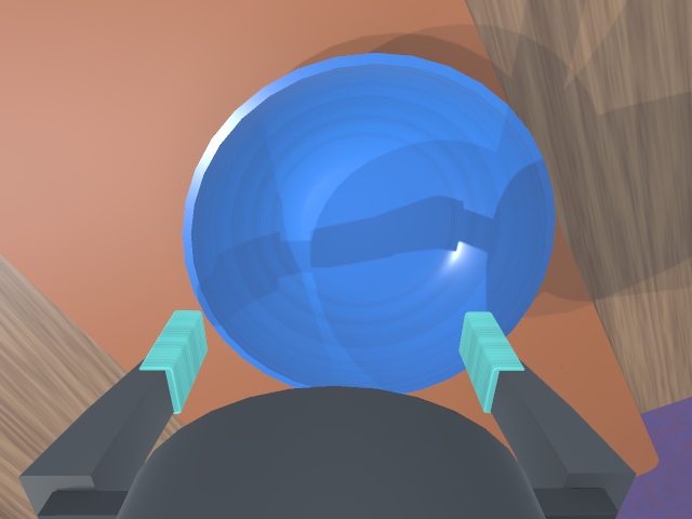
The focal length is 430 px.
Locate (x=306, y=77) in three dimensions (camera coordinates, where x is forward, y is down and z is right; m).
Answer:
(0.131, -0.056, -0.012)

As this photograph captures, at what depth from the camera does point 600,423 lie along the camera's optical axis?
251 millimetres

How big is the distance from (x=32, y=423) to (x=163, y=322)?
0.339ft

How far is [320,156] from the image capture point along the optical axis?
174mm

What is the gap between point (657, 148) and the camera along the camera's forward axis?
0.185 metres

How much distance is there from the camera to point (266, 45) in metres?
0.160

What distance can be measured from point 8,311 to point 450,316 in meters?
0.208

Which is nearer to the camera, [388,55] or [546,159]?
[388,55]

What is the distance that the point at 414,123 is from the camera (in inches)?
6.40

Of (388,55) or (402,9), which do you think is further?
(402,9)

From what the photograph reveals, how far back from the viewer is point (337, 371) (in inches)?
7.47

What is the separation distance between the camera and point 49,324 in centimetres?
20.7

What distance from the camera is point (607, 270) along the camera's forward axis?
209mm

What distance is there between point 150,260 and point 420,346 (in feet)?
0.421

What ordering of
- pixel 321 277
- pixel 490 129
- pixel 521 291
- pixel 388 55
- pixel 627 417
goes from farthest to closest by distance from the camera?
pixel 627 417, pixel 321 277, pixel 521 291, pixel 490 129, pixel 388 55

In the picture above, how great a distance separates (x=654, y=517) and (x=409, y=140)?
167.0cm

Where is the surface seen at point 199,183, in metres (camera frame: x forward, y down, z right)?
(0.143, -0.025, -0.049)
